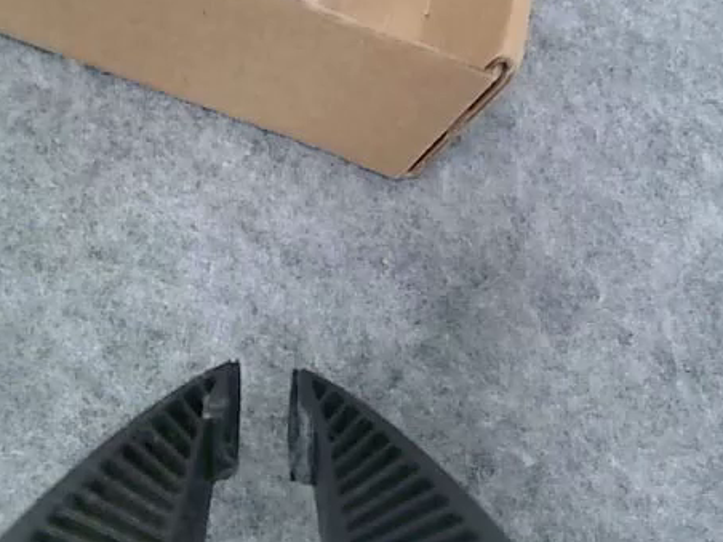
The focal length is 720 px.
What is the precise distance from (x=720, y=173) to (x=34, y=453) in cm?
20.5

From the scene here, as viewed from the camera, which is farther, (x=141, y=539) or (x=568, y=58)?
(x=568, y=58)

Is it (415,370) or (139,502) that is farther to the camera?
(415,370)

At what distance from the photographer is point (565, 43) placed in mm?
222

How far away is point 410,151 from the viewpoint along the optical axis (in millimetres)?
176

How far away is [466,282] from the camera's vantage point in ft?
0.619

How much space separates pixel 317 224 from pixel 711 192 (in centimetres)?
12.3

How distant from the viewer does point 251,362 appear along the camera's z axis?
16.6 cm

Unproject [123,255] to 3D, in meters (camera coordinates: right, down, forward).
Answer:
(-0.055, -0.004, 0.164)

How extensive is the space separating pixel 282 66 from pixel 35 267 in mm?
71

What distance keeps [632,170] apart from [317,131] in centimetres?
9.8

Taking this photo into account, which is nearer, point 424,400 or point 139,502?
point 139,502

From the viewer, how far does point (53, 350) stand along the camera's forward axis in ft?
0.504

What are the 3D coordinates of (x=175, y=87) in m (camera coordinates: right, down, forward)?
(-0.045, -0.045, 0.173)

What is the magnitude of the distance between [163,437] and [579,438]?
114 mm

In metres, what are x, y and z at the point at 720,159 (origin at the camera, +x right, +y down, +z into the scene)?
(0.109, -0.034, 0.228)

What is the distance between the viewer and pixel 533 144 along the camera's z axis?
208 mm

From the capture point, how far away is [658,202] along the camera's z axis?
0.215 metres

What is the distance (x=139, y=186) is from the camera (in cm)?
17.0

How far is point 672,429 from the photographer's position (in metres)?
0.195

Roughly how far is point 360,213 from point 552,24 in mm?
91
